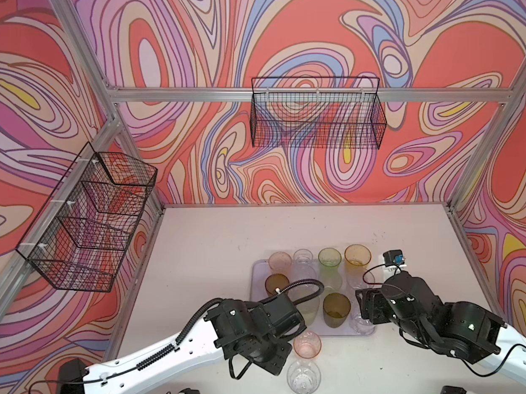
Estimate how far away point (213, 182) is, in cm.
118.9
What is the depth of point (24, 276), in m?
0.610
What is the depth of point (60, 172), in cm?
73.3
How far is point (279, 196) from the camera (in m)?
1.246
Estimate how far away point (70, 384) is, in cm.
44.3
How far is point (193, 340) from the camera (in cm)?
45.9
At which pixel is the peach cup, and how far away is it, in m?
(280, 262), 1.013 m
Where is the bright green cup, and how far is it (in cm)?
(329, 258), 103.6 cm
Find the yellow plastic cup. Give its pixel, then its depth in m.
(356, 255), 1.025 m
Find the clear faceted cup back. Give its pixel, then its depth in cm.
(366, 328), 85.4 cm
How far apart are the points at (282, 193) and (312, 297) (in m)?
0.678
